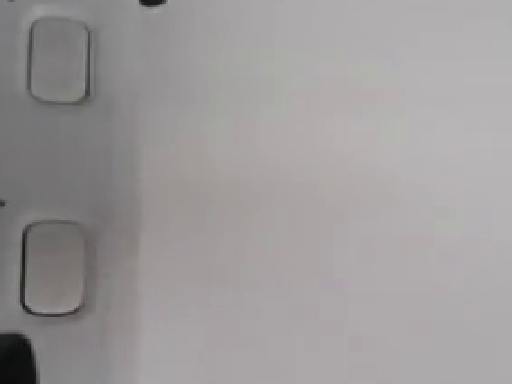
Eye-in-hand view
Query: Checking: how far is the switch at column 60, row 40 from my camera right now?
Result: Close to 7.0 in.
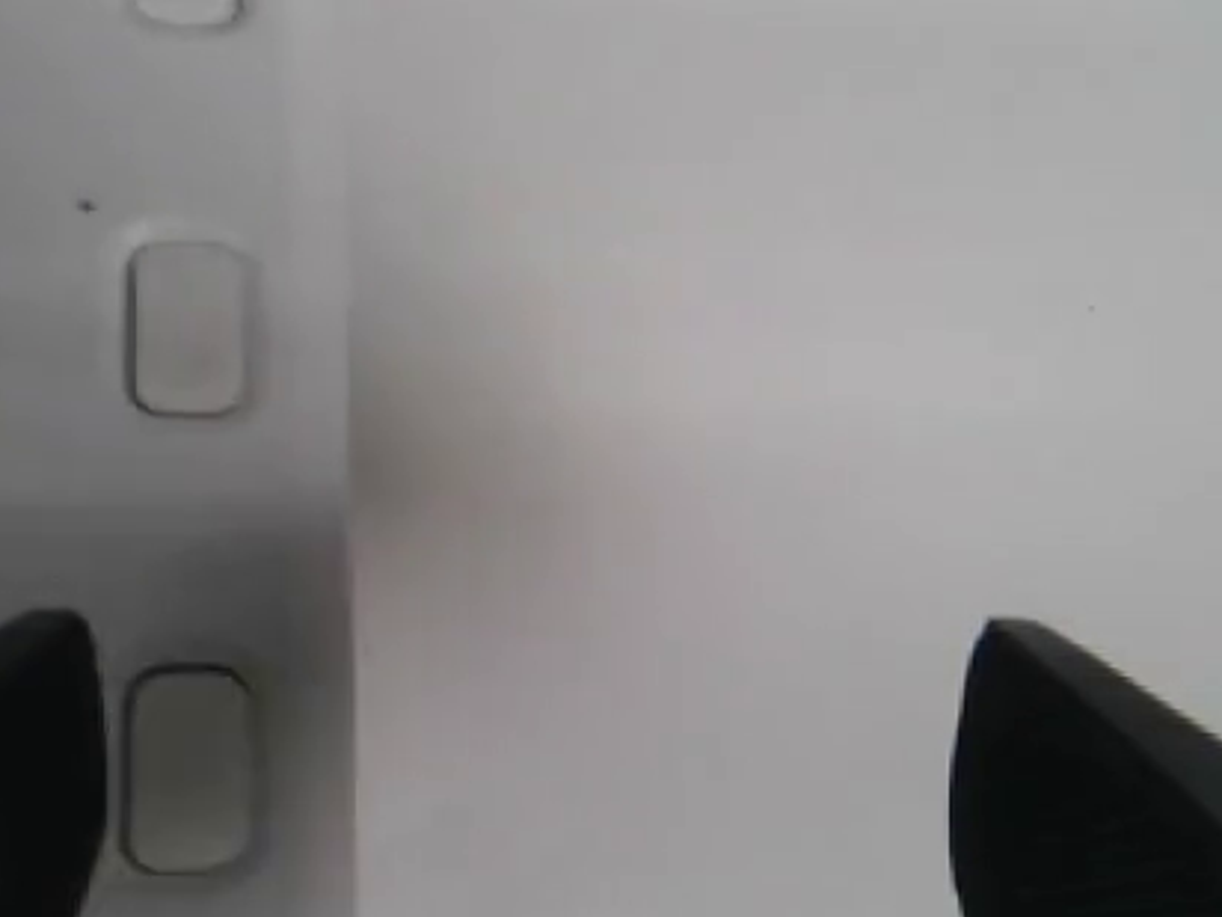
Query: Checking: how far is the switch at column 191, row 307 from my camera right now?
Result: Close to 5.7 in.
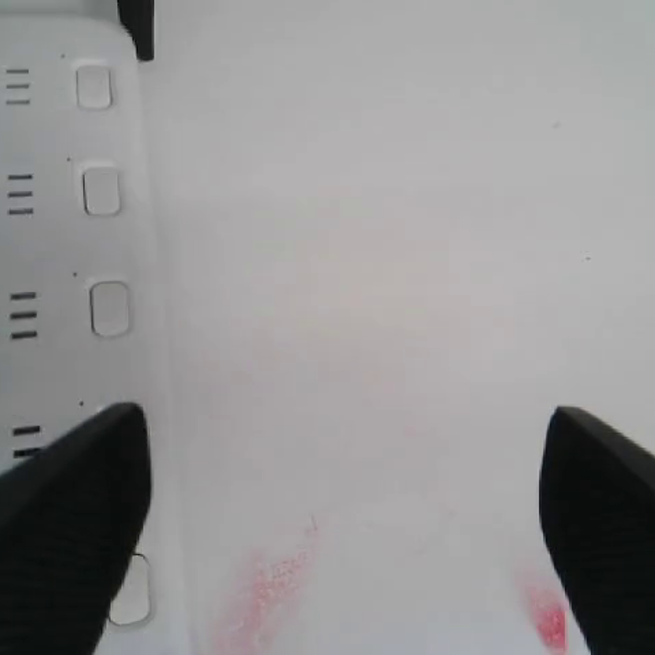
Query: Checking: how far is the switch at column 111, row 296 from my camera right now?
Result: Close to 8.6 in.
